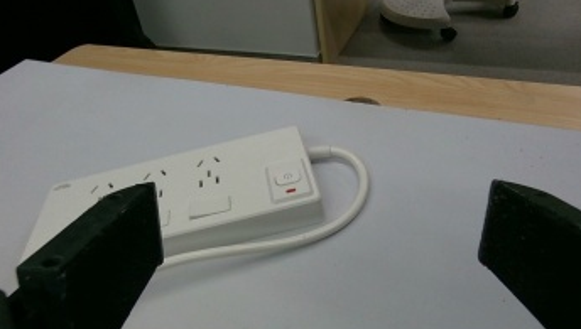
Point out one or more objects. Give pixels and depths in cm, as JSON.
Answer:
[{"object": "rocker switch", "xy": [287, 179], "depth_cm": 25.7}]

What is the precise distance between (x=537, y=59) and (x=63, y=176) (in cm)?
165.3

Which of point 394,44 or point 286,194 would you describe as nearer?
point 286,194

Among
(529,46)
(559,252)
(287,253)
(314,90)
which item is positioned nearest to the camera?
(559,252)

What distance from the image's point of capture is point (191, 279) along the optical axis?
0.795ft

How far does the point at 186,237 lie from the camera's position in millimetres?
243

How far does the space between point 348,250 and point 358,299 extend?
34 millimetres

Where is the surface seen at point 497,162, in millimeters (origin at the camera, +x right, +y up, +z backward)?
(155, 1, -274)

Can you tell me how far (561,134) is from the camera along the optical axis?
0.28 meters

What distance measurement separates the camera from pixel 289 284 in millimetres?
229

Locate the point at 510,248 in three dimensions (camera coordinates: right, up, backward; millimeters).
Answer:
(53, -20, -88)

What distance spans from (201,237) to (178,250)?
0.02m

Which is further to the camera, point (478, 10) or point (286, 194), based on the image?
point (478, 10)

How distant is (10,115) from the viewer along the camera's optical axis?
0.46 metres

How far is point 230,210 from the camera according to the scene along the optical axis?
0.25 meters

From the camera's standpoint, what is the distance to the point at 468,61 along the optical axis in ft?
4.91

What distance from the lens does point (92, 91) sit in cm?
46.6

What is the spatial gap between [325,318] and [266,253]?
0.06 m
